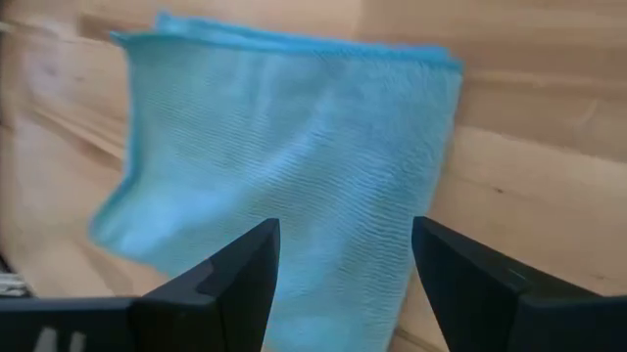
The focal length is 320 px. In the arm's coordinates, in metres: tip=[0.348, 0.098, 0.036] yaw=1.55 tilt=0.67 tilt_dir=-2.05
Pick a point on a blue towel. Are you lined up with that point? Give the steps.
Blue towel: pixel (292, 126)
Going straight down, the gripper lands at: (389, 214)
Gap right in the image ~ -0.051 m
Gap up in the image ~ 0.040 m
Image right, in the arm's axes = (cos(yaw), sin(yaw)) = (cos(1.55), sin(1.55)) = (0.021, 1.000)
Image up, in the arm's axes = (-sin(yaw), cos(yaw)) = (-1.000, 0.021)
Move = gap right * image right + gap up * image up = -0.051 * (0.021, 1.000) + 0.040 * (-1.000, 0.021) = (-0.041, -0.050) m
Target = tip + move = (0.348, 0.098) + (-0.041, -0.050) = (0.307, 0.048) m
Distance to move = sqrt((-0.041)**2 + (-0.050)**2) = 0.065 m
Lined up (within 0.02 m)? 0.065 >= 0.02, so no
